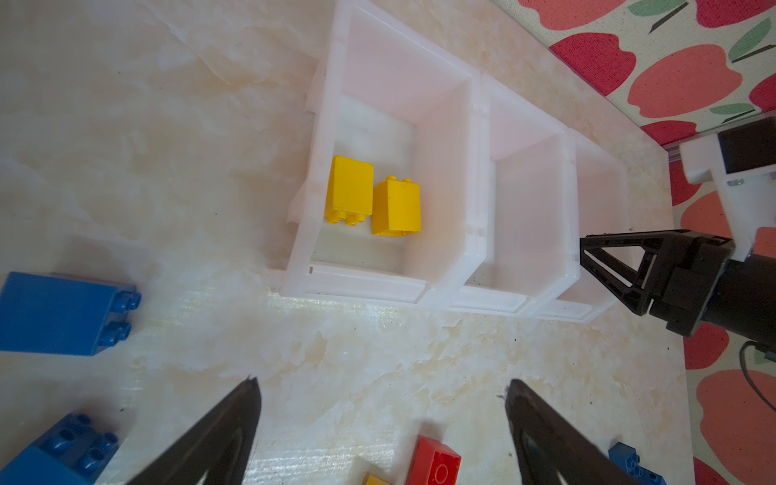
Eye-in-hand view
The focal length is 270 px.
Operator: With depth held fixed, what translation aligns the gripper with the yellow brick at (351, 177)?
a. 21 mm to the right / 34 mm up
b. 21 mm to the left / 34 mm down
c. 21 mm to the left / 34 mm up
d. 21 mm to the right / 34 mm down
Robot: c
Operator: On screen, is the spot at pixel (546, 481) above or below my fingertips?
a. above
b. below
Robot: b
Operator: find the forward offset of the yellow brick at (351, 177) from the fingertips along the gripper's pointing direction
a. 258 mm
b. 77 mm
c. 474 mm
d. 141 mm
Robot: d
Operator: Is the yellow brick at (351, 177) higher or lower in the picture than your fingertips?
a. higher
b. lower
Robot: a
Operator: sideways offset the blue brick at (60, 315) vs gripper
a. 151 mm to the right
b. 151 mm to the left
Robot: b
